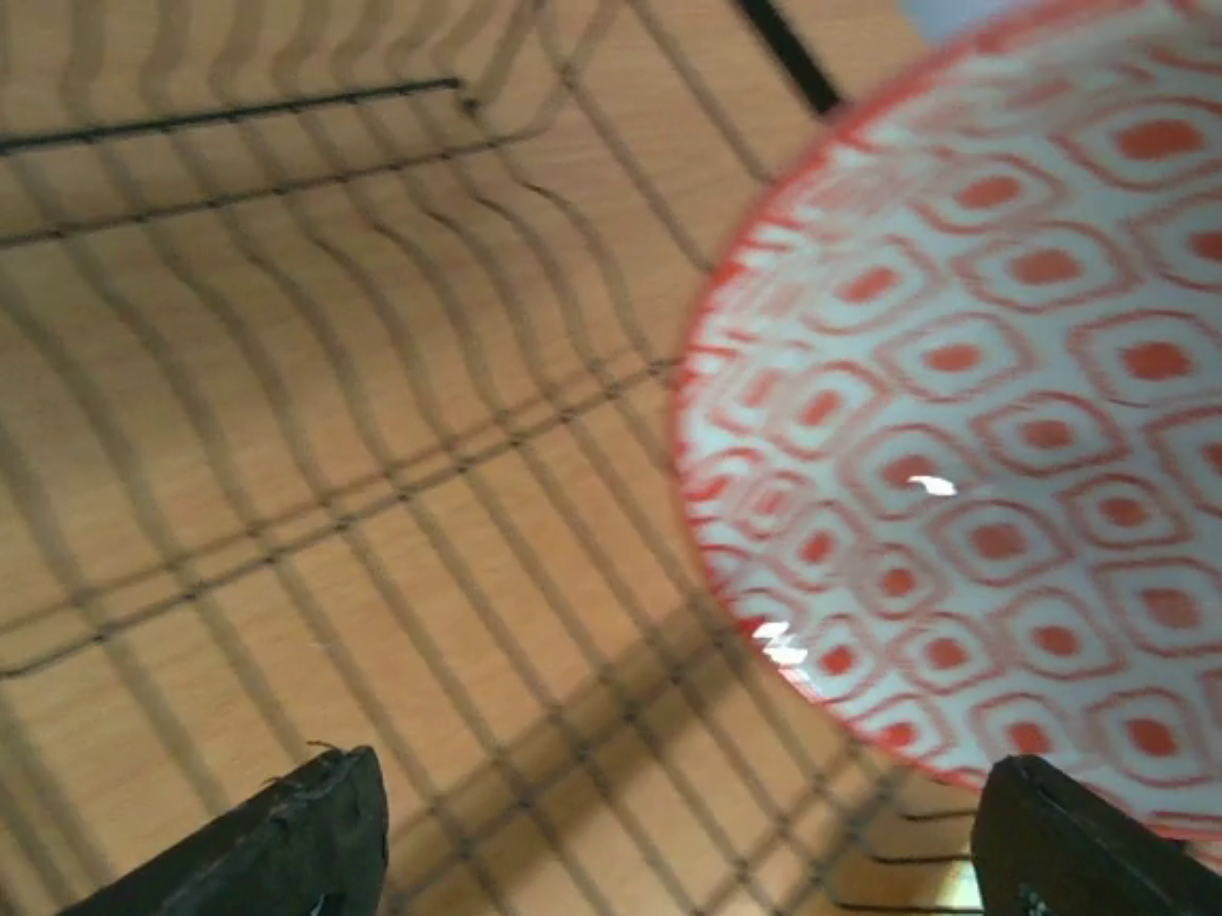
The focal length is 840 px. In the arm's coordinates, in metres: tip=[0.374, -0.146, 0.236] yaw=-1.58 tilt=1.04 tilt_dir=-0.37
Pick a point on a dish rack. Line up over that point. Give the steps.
Dish rack: at (351, 264)
Where the gripper would land: (322, 885)
Offset right in the image ≈ -0.039 m (measured in the arm's xy plane; from this camera angle, the point appears right of the landing spot)
Offset up in the image ≈ 0.238 m
Image right, in the arm's axes = (cos(yaw), sin(yaw)) = (cos(-1.58), sin(-1.58)) = (-0.009, -1.000)
Image up, in the arm's axes = (-sin(yaw), cos(yaw)) = (1.000, -0.009)
Move = offset right × image right + offset up × image up = -0.039 × (-0.009, -1.000) + 0.238 × (1.000, -0.009) = (0.238, 0.037) m
Goal = tip + move = (0.374, -0.146) + (0.238, 0.037) = (0.612, -0.109) m
Length of the move = √(0.238² + 0.037²) = 0.241 m
Lined up to begin with (within 0.02 m)? 0.241 ≥ 0.02, so no
